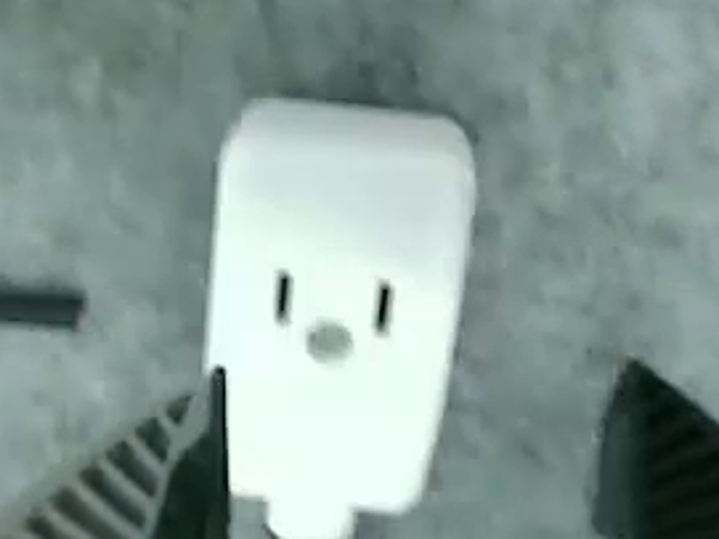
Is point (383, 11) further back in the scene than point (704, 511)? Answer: Yes
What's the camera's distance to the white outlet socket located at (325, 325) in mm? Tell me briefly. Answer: It's about 132 mm away.
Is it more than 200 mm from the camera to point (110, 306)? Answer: No
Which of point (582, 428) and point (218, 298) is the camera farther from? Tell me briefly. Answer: Point (582, 428) is farther.
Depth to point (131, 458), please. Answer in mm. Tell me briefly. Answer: Somewhere near 111 mm.
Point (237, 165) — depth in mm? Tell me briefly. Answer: That's 125 mm.
